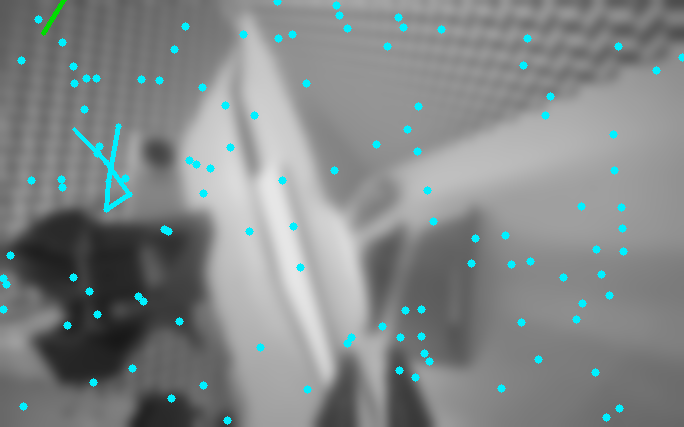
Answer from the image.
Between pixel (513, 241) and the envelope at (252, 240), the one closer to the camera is the envelope at (252, 240).
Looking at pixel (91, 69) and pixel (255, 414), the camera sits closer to pixel (255, 414).
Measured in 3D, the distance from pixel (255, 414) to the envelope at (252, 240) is 12cm.
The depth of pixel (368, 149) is 80cm.
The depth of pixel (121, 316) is 16cm.
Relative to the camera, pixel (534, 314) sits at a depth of 21cm.
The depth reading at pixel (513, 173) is 36cm.
